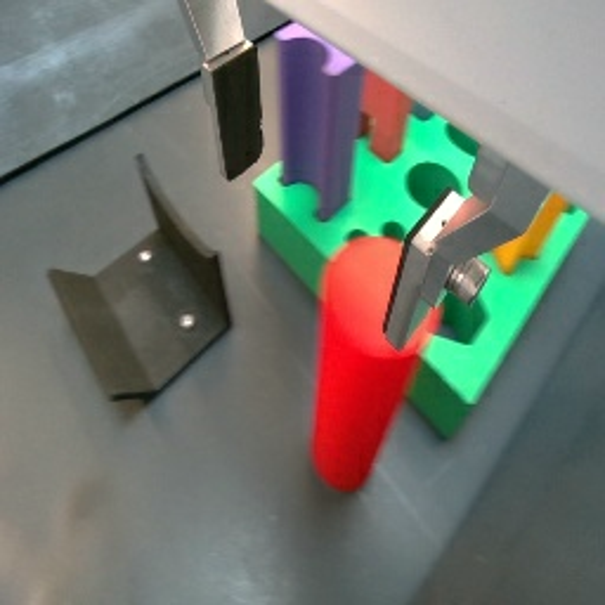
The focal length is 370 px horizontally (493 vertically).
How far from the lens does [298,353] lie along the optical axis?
1.048ft

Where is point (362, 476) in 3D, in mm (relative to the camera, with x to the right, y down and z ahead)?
(46, 89, 250)

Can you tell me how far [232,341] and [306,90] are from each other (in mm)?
167

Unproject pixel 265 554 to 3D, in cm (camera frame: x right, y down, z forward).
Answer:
(-2.0, 12.9, 25.1)

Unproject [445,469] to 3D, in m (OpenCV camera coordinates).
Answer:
(0.113, 0.094, 0.275)

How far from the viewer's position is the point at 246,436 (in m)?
0.287

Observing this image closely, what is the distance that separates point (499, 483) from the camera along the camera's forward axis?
0.840 ft

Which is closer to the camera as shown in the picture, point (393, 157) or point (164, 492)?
point (164, 492)

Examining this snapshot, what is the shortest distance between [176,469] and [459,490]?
0.691 feet

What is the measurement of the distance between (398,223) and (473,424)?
138 millimetres

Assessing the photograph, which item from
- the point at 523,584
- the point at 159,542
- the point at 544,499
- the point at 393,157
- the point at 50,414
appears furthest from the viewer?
the point at 393,157

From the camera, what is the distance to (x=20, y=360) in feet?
1.039

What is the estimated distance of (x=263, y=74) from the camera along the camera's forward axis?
51.6 cm

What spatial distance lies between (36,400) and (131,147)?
0.249 metres

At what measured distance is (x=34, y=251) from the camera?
37.2 cm

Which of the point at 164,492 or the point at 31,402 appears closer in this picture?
the point at 164,492

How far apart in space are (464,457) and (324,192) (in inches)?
7.44

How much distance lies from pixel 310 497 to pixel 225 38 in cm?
22.6

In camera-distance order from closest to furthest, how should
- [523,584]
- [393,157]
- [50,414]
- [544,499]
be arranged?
[523,584], [544,499], [50,414], [393,157]

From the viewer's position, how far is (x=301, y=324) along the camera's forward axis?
33.2 centimetres

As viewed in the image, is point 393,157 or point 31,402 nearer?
point 31,402

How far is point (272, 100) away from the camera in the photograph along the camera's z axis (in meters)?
0.487

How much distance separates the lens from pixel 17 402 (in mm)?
299
